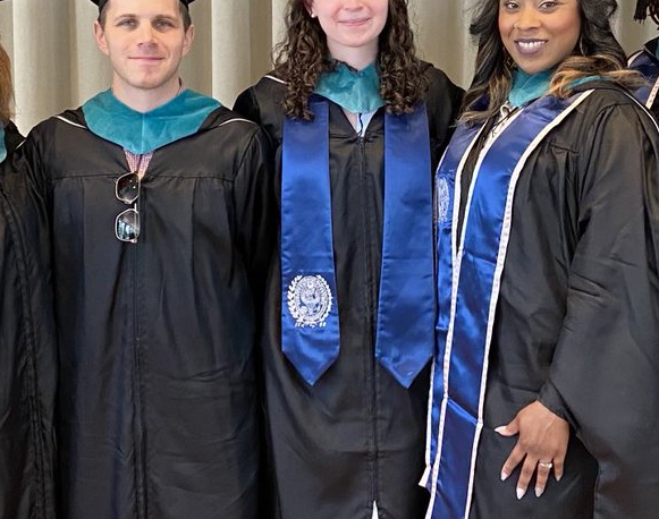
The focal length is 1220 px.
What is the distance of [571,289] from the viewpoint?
6.99ft

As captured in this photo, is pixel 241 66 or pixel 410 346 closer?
pixel 410 346

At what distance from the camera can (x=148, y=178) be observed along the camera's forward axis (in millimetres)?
2507

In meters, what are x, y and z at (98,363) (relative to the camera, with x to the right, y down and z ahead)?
(-0.46, 0.21, 2.54)

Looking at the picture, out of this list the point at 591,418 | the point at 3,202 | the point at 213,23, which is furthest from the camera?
the point at 213,23

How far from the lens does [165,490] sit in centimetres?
256

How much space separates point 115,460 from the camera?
8.39 feet

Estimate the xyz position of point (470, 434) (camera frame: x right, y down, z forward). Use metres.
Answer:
(0.27, 0.33, 2.31)

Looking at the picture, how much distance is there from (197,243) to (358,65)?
50cm

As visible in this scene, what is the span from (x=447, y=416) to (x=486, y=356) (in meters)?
0.19

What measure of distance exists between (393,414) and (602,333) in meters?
0.61

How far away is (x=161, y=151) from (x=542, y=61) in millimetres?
786

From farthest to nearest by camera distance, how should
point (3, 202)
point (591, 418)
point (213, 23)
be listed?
point (213, 23) > point (3, 202) > point (591, 418)

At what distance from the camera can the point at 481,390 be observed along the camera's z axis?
7.46 feet

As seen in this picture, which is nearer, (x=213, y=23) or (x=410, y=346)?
(x=410, y=346)

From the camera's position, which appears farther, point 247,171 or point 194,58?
point 194,58

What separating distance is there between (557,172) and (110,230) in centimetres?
90

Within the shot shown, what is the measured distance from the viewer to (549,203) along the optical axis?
7.19 feet

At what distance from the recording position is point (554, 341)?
7.19ft

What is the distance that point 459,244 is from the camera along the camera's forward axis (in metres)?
2.36

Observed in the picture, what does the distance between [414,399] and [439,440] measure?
0.13 m

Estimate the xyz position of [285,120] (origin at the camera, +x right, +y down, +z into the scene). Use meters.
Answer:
(-0.09, -0.29, 2.60)

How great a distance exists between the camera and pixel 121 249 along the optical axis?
8.19 feet
